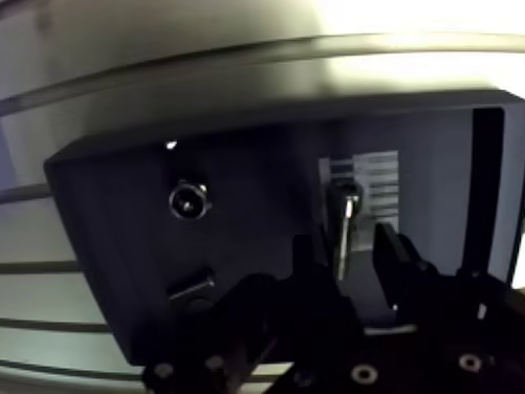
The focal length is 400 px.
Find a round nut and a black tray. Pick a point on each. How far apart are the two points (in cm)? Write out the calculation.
Round nut: pixel (190, 199), depth ~ 17.8 cm
Black tray: pixel (100, 241), depth ~ 18.5 cm
Offset in the image plane ~ 5.3 cm
Depth offset = 18.5 - 17.8 = 0.7 cm
Distance = sqrt(offset in the image plane**2 + depth offset**2) = sqrt(5.3**2 + 0.7**2) = 5.3 cm
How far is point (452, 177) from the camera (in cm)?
17.7
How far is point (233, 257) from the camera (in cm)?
19.8
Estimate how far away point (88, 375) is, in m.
0.264
